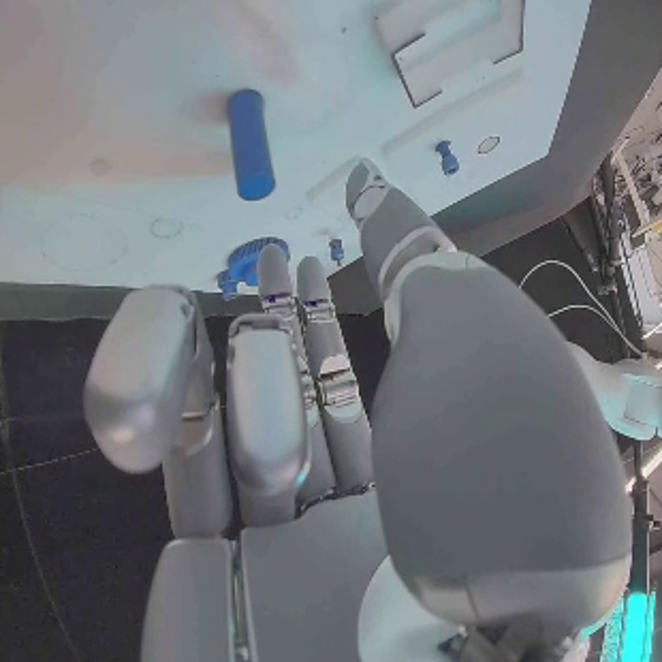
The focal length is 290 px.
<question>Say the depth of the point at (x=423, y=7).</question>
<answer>Around 85 mm.</answer>
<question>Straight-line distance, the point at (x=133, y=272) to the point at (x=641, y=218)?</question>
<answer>Around 3365 mm.</answer>
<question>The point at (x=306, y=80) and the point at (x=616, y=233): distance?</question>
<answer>Around 767 mm.</answer>
